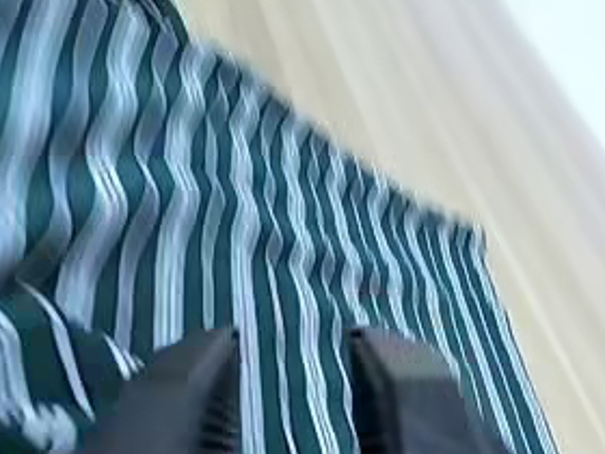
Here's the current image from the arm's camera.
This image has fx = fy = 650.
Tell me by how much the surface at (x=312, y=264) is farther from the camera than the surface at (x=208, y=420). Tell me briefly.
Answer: 265 mm, approximately.
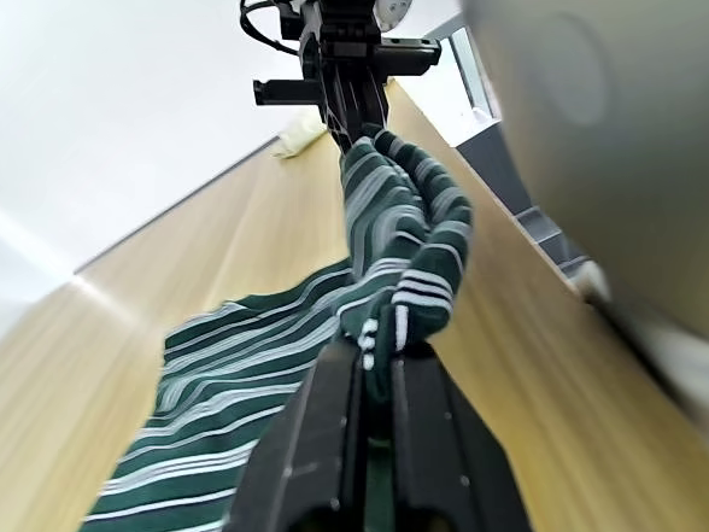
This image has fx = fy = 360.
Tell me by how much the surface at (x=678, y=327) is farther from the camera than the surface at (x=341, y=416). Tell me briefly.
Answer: 63 mm, approximately.
